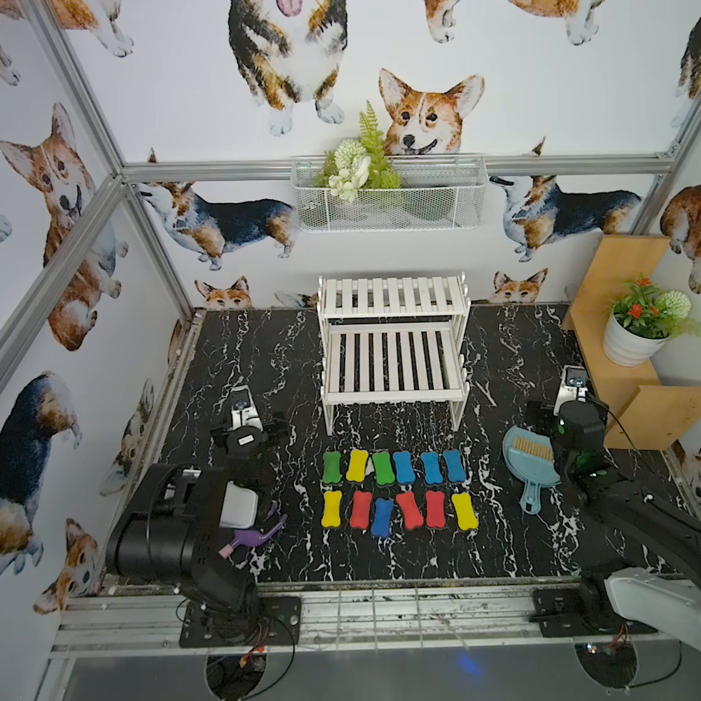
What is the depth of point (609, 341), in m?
0.989
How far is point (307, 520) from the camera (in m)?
0.867
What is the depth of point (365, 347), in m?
0.985
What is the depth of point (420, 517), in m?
0.856
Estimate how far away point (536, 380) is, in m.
1.088
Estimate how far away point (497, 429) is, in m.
0.997
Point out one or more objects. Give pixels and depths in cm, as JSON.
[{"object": "white wooden two-tier shelf", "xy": [398, 341], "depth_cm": 99.7}, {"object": "green potted plant", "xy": [641, 307], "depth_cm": 91.3}, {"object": "wooden corner shelf", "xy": [637, 412], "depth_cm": 85.2}, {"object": "white plant pot", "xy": [625, 347], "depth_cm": 96.3}]
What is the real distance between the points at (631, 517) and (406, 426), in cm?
50.7
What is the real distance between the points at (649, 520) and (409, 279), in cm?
57.8
